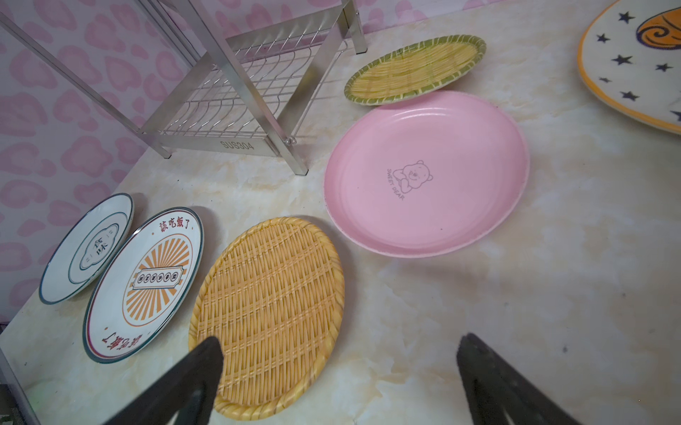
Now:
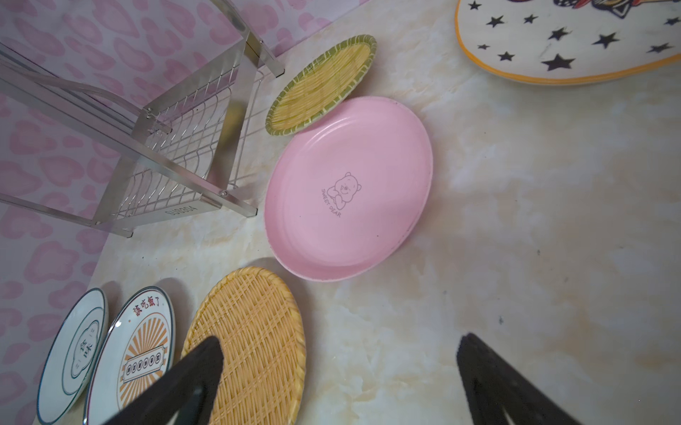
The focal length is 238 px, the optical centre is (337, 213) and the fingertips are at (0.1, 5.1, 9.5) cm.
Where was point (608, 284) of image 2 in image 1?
out of view
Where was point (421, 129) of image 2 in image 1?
[520, 140]
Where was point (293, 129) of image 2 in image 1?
[379, 100]
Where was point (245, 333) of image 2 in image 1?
[275, 279]
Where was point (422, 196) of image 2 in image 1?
[506, 205]
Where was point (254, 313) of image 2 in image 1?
[290, 264]
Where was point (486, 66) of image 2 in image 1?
[607, 98]
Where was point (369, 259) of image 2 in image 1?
[428, 248]
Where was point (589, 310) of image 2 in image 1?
[672, 368]
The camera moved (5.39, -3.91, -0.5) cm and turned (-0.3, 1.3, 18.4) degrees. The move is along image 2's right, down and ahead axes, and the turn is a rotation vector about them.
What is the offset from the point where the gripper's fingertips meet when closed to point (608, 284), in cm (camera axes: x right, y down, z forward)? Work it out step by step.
In image 1: out of view, so can't triangulate
Depth by eye ≈ 15.2 cm
Right of the camera ≈ 17.3 cm
Down from the camera ≈ 4.2 cm
Offset = (right, down, depth) - fingertips = (17.3, 4.2, 15.2) - (0.1, 5.1, 9.5) = (17.2, -0.9, 5.7) cm
Between the fingers? no
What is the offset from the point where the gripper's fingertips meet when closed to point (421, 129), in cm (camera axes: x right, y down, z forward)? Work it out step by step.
In image 1: (520, 140)
Lens distortion: small
Without the rotation = (520, 140) rotated by (0.3, -1.3, -18.4) degrees = (480, 87)
Shift in x = 480 - 421 = 59 px
Pixels from centre = 480 - 337 = 143 px
Depth = (focal length * move right - pixels from centre * move ahead) / shift = (238 * 5.39 - 143 * (-0.5)) / 59 = (1282.82 - (-71.5)) / 59 = 1354.32 / 59 = 23.0 cm
Right of the camera ≈ 8.1 cm
Down from the camera ≈ -7.6 cm
Offset = (right, down, depth) - fingertips = (8.1, -7.6, 23.0) - (0.1, 5.1, 9.5) = (8.0, -12.7, 13.5) cm
Between the fingers? no
